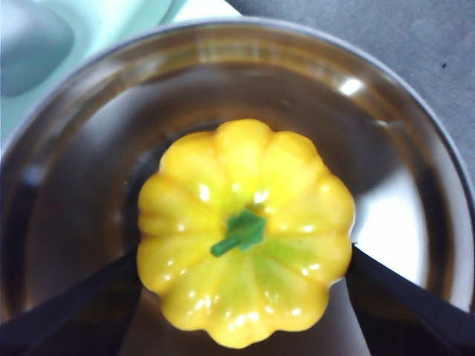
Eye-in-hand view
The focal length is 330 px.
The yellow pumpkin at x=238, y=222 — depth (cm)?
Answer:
Looks like 9.5 cm.
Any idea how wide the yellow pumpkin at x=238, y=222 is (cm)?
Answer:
I'd say 6.4 cm.
